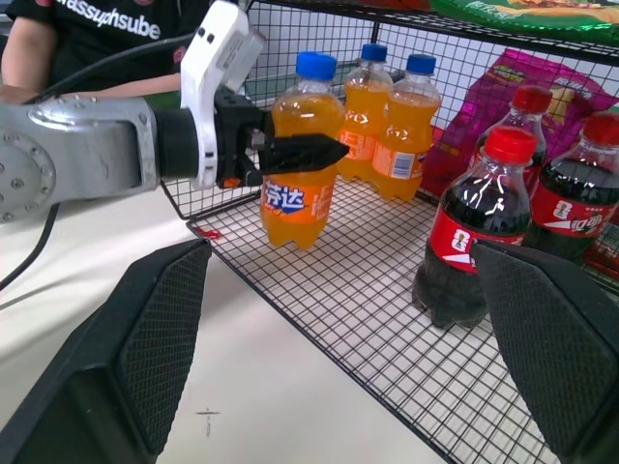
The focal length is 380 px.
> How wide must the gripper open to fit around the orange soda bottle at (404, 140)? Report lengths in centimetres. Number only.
5.3
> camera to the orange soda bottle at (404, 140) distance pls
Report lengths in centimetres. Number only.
42.2
